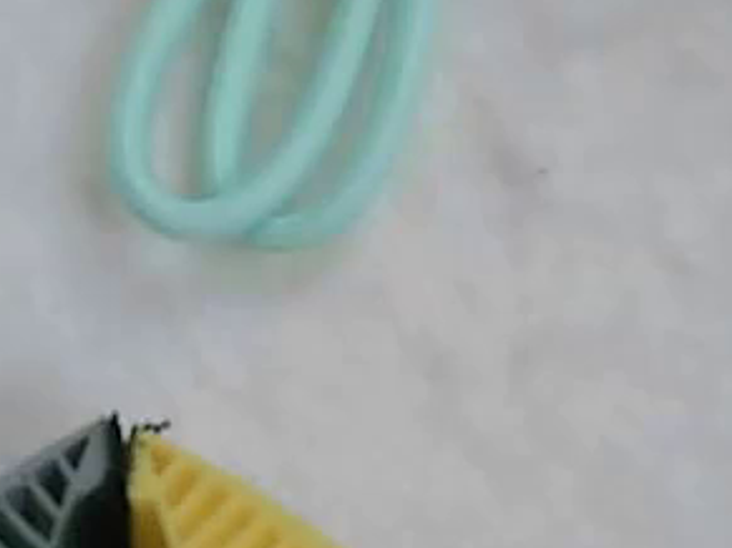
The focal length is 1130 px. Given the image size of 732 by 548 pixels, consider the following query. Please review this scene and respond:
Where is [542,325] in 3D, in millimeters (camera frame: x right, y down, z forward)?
(22, 6, 147)

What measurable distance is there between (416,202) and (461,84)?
0.017m

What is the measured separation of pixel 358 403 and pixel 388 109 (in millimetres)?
38

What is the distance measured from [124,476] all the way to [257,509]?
1.8 cm

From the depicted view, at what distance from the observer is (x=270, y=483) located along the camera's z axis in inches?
5.68

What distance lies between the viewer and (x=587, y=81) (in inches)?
5.96

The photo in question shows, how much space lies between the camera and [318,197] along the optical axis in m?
0.148

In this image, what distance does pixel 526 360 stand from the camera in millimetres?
147

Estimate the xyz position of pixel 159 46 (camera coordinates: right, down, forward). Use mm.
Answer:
(-26, -29, 145)

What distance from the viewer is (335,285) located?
0.148 metres

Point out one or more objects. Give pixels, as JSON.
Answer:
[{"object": "looped mint cord", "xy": [240, 49]}]

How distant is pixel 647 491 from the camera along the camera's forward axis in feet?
0.474

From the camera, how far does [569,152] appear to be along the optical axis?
0.150 m

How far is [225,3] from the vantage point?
0.152 m
